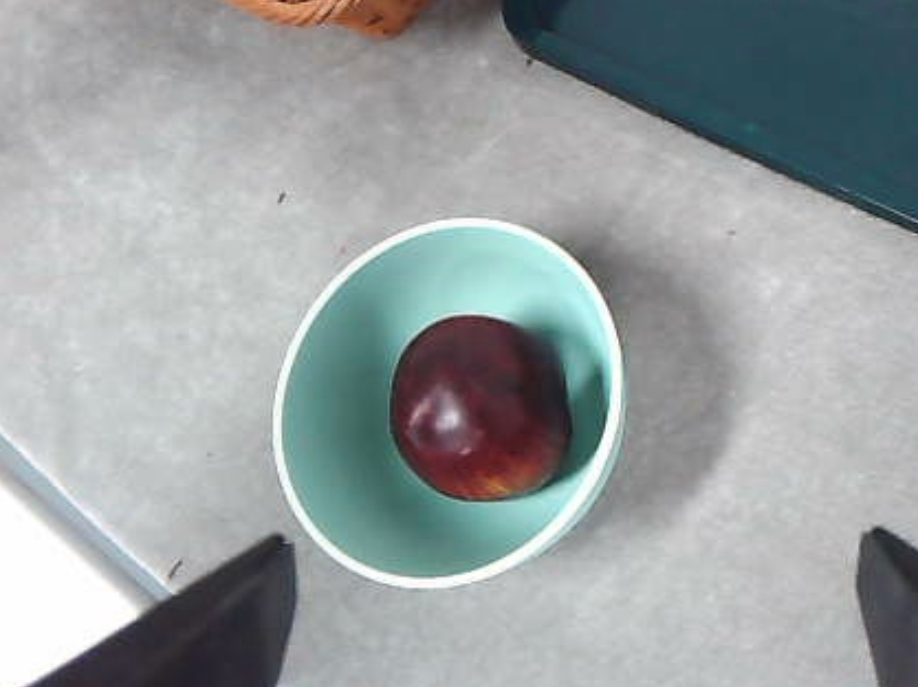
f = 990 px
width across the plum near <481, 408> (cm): 5.8
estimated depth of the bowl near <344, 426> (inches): 13.5
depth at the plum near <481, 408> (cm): 30.5
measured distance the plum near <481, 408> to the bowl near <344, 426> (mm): 64
